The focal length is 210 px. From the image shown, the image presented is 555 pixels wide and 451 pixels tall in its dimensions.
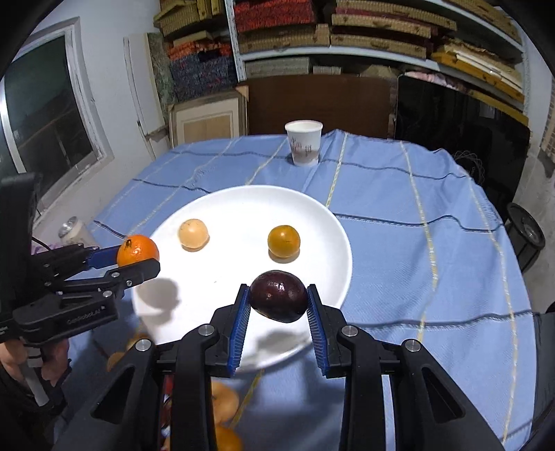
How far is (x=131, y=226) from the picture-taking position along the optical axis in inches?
13.69

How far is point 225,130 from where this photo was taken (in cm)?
119.9

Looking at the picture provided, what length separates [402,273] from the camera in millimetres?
216

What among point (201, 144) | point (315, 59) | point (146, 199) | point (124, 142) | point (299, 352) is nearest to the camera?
point (299, 352)

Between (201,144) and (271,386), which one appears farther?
(201,144)

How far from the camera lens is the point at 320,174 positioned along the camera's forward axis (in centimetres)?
39.0

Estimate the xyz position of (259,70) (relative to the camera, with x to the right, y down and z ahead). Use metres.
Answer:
(-0.117, -1.007, 1.004)

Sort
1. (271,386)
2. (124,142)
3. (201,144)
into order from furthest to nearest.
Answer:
1. (124,142)
2. (201,144)
3. (271,386)

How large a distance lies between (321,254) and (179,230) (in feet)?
0.61

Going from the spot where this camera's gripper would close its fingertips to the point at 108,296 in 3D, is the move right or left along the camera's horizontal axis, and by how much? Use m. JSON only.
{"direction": "left", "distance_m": 0.107}

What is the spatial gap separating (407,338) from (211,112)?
1450 millimetres

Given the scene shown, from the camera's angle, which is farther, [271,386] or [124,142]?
[124,142]

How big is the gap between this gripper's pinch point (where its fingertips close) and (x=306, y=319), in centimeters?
7.4

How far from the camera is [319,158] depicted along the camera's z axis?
17.02 inches

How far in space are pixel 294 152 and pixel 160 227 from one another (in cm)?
28.3

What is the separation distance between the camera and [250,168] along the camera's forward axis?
43.8 cm

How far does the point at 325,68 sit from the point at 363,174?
98.9cm

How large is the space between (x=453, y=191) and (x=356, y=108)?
908 millimetres

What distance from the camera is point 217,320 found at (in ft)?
0.27

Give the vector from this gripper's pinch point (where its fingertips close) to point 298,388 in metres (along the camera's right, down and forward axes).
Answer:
(0.016, 0.098, 0.025)

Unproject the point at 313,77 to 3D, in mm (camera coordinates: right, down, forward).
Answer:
(188, -869, 925)

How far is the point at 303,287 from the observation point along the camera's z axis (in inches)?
4.41

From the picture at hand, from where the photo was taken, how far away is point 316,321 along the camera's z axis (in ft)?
0.28

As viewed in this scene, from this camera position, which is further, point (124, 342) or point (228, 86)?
point (228, 86)

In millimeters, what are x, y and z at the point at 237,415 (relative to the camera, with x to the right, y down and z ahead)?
(-37, 160, 139)

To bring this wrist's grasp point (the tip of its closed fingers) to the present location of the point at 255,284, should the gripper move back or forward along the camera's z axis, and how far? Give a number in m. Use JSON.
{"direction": "back", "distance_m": 0.019}

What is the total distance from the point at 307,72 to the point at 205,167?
3.170ft
